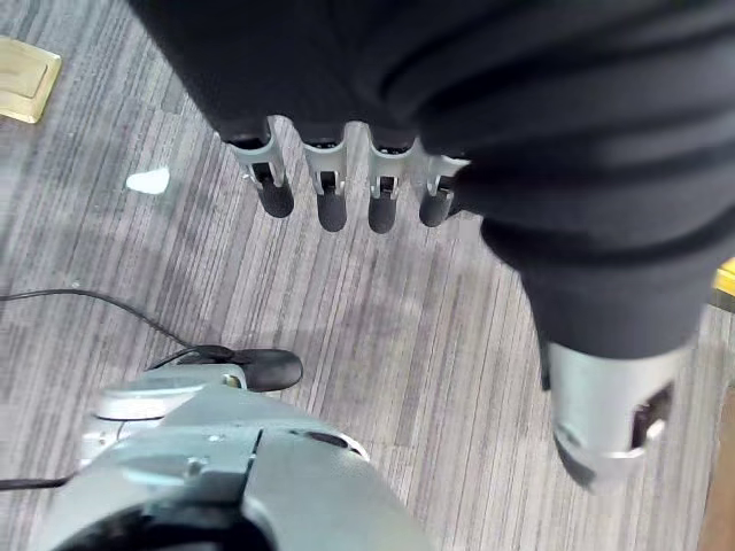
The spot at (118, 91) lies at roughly 55.9 cm from the camera.
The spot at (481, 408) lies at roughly 69.2 cm from the camera.
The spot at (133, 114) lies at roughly 56.3 cm from the camera.
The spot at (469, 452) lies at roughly 68.5 cm from the camera.
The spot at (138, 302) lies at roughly 55.8 cm from the camera.
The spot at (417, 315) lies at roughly 66.1 cm from the camera.
